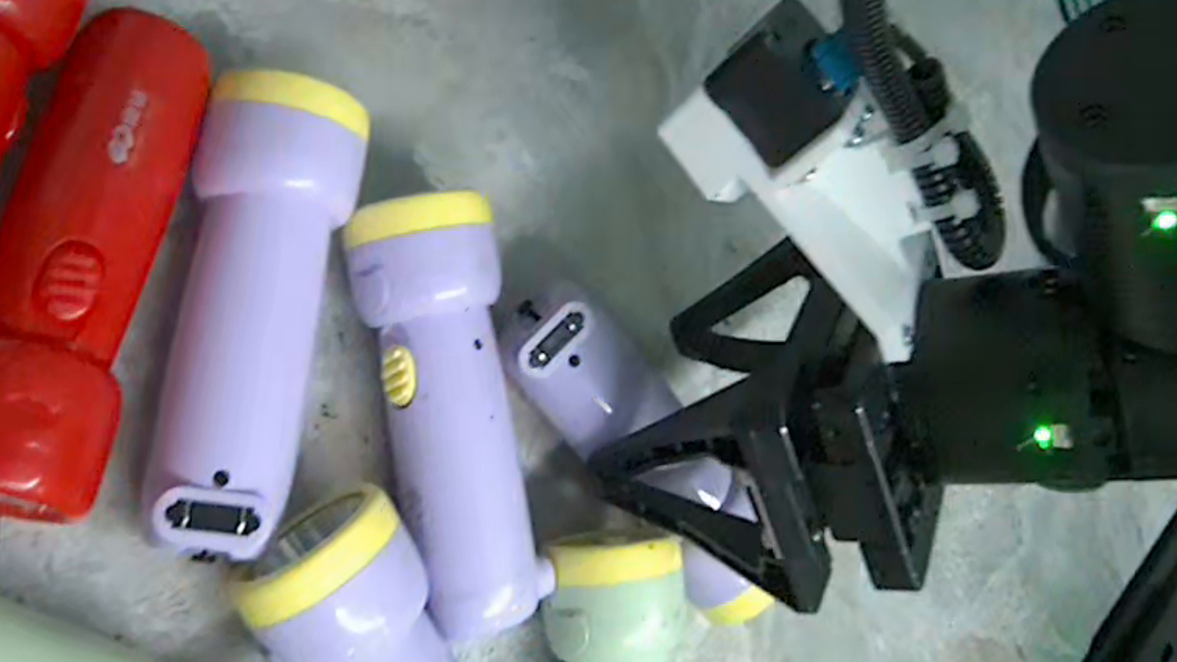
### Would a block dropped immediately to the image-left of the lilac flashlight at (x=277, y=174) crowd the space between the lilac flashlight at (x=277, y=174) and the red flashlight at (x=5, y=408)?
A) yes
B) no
A

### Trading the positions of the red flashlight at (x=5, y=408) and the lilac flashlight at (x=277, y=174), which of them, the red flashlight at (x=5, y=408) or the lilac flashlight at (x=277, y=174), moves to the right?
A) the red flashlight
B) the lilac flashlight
A

